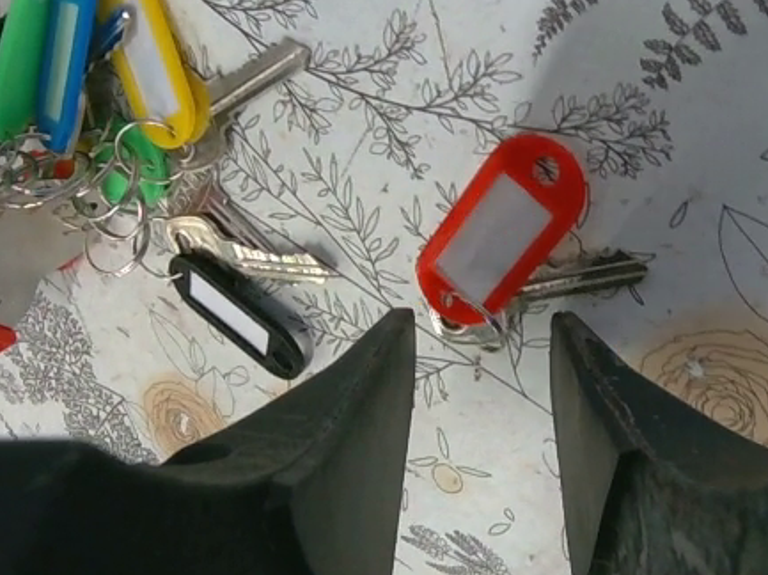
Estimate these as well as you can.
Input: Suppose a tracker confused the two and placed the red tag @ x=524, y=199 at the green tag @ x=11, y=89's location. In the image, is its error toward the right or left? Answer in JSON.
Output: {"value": "left"}
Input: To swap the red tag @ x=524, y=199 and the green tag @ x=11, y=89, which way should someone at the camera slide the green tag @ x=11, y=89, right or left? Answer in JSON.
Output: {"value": "right"}
